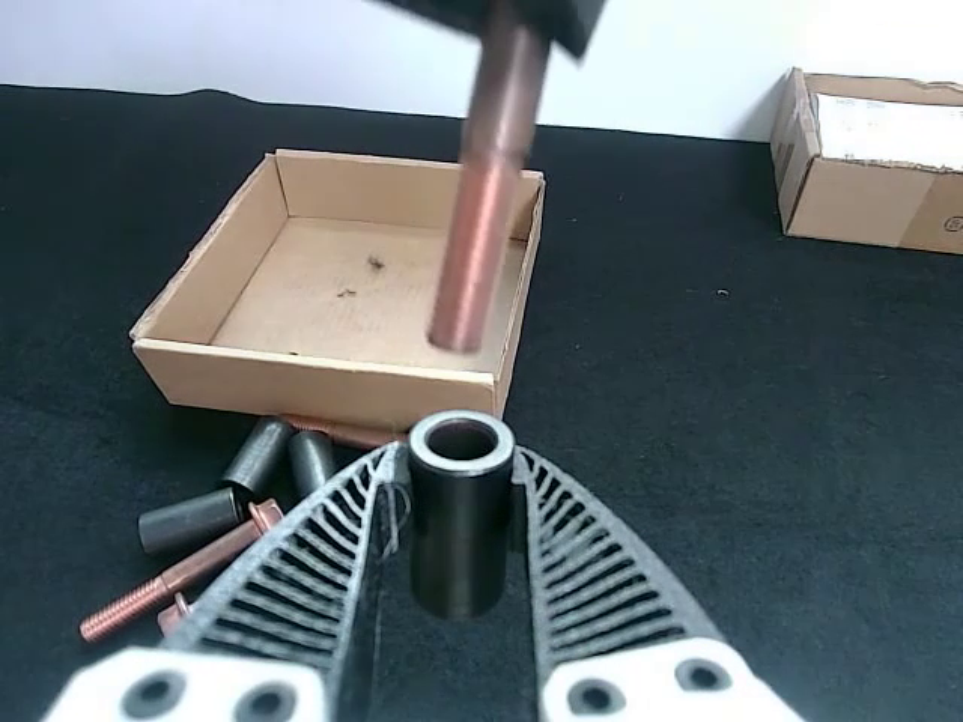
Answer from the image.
What's the depth to the dark metal cylinder sleeve?
(A) 6 centimeters
(B) 12 centimeters
B

Tell me if the dark metal cylinder sleeve would slide into a 4 centimeters opening without touching the sides.
(A) Yes
(B) No
A

Length of the dark metal cylinder sleeve (longest side)?
(A) 2 centimeters
(B) 7 centimeters
(C) 14 centimeters
(D) 4 centimeters
D

